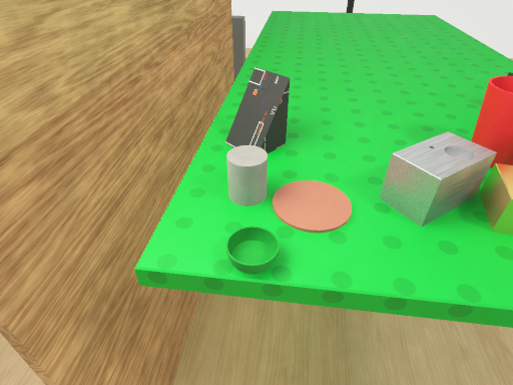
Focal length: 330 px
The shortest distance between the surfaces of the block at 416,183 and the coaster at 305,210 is 4 centimetres.
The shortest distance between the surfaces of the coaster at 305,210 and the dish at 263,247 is 4 centimetres.
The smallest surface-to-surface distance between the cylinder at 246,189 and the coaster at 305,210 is 1 centimetre.
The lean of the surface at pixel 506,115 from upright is 7 deg.
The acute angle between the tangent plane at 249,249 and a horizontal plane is 0 deg.
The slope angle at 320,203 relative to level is 0 deg.
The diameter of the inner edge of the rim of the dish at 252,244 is 5 centimetres.
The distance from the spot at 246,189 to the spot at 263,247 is 8 centimetres.
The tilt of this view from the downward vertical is 53 deg.
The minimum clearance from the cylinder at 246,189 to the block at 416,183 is 14 centimetres.
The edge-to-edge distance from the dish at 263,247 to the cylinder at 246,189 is 6 centimetres.
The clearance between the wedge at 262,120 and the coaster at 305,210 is 8 centimetres.
